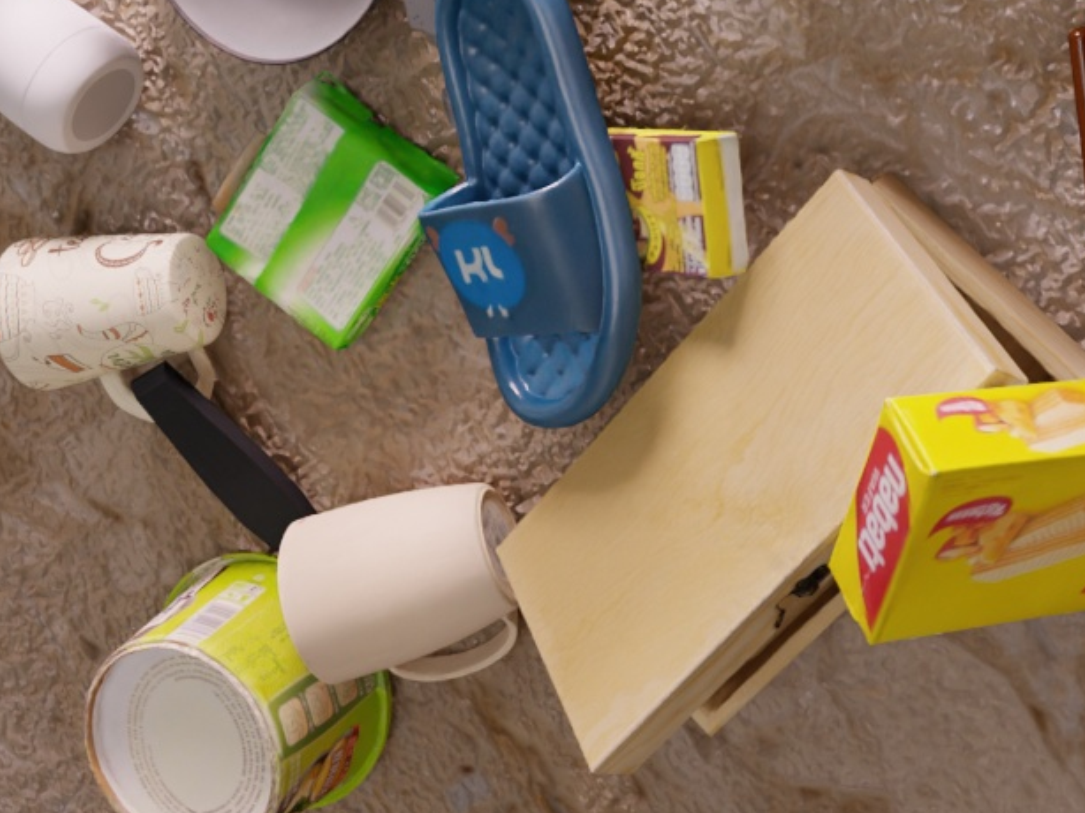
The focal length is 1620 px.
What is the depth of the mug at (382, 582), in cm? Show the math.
Opposite edges: (277, 587), (511, 587)
Real span ≈ 11.7 cm
Apparent span = 511 − 277 = 234 px
Depth = focal length × real span ÷ apparent span = 1620 × 11.7 ÷ 234 = 81.0 cm
